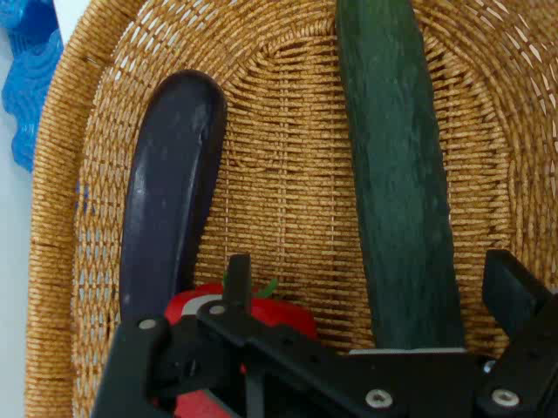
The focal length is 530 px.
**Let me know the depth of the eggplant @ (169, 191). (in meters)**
0.259 meters

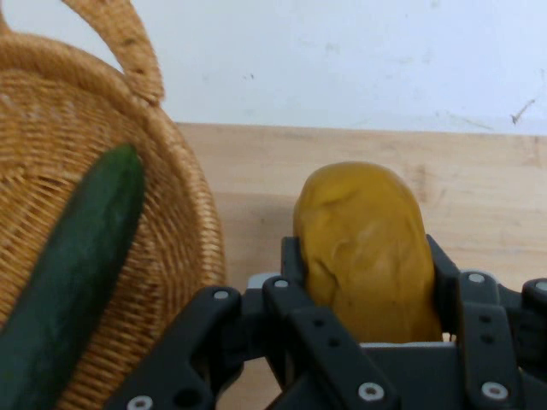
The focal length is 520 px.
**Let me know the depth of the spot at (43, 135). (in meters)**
0.298 meters

